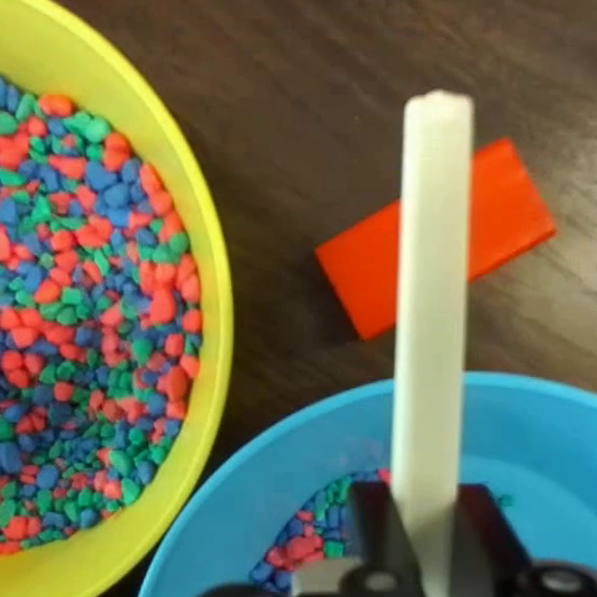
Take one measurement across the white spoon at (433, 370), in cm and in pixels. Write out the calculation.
True size ~ 1.2 cm
Endpoints: (395, 370), (464, 371)
Apparent size = sqrt((464 - 395)**2 + (371 - 370)**2) = 69 px
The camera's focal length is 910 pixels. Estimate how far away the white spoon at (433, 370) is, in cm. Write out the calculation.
Depth = focal length * true size / apparent size = 910 * 1.2 / 69 = 15.8 cm
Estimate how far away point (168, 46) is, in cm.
28.1
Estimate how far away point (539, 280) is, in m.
0.275
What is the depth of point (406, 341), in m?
0.153
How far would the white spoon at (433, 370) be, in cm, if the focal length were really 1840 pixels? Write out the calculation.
Depth = focal length * true size / apparent size = 1840 * 1.2 / 69 = 32.0 cm
